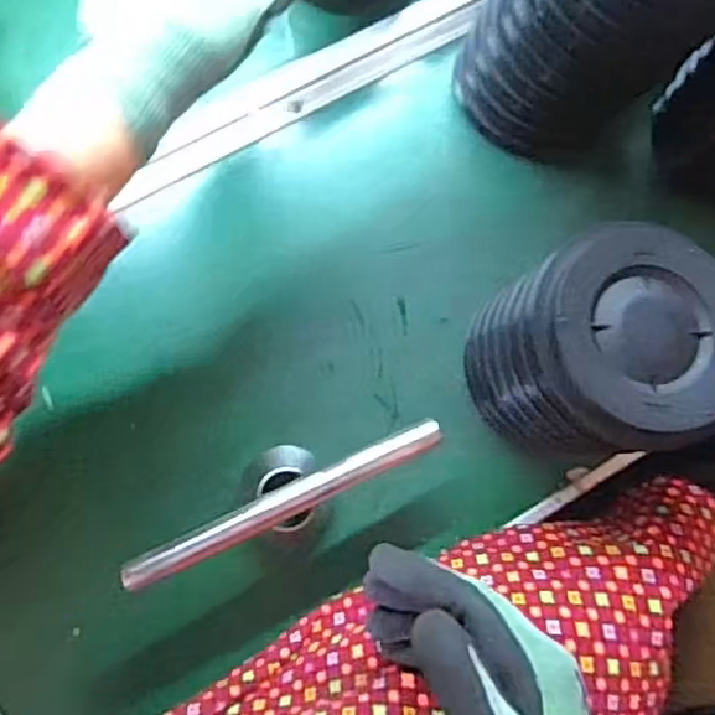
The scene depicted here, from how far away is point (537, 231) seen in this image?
545 mm

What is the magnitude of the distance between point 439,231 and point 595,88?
14.3 centimetres

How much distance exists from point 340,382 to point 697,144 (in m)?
0.322

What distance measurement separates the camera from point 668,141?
580mm

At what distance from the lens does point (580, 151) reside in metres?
0.533

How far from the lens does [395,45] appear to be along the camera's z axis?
0.565 meters

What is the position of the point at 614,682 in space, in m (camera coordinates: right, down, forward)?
(0.133, 0.164, 0.432)

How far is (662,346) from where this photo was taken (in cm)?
41.8

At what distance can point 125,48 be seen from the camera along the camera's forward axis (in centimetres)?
32.6

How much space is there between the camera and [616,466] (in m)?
0.546

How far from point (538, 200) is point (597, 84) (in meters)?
0.090

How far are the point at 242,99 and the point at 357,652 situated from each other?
38.3 cm

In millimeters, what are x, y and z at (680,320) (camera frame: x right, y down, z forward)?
(174, -25, 421)

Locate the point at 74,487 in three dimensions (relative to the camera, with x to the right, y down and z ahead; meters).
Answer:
(-0.188, 0.080, 0.510)

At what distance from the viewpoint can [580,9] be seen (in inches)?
17.13

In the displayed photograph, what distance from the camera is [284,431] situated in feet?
1.758

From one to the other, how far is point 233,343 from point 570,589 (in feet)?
0.868

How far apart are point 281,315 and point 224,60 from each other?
227mm
